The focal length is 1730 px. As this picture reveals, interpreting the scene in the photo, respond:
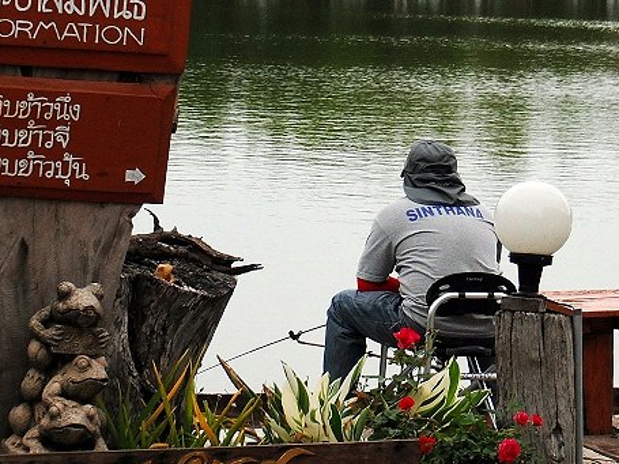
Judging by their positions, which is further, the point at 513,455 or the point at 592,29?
the point at 592,29

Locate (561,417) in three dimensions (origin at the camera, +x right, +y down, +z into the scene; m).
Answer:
(0.69, 0.51, 4.73)

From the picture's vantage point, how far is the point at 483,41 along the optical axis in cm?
3478

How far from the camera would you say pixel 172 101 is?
4816 millimetres

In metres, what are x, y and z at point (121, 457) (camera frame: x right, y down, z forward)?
(-0.48, 0.57, 4.41)

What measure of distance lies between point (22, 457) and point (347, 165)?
12415mm

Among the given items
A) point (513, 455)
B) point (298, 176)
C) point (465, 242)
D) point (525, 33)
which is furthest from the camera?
point (525, 33)

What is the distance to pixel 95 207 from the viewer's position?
479 cm

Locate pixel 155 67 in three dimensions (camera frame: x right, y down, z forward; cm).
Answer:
(-42, -45, 479)

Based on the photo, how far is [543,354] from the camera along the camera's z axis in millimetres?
4753

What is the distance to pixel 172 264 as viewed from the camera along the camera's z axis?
17.6 feet

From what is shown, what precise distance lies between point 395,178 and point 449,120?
526 cm

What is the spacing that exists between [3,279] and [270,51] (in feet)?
81.7

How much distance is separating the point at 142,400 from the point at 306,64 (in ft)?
73.7

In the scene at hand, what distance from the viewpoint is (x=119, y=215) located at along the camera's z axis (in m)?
4.81

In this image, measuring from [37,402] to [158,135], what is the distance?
2.61ft

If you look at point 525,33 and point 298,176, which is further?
point 525,33

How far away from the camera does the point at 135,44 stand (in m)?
4.75

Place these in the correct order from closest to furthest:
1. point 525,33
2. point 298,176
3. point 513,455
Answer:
point 513,455 < point 298,176 < point 525,33

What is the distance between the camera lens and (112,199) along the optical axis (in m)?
4.78

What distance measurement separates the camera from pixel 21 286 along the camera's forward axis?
4.78 m

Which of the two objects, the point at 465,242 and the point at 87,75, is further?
the point at 465,242

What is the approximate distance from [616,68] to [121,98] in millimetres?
25641
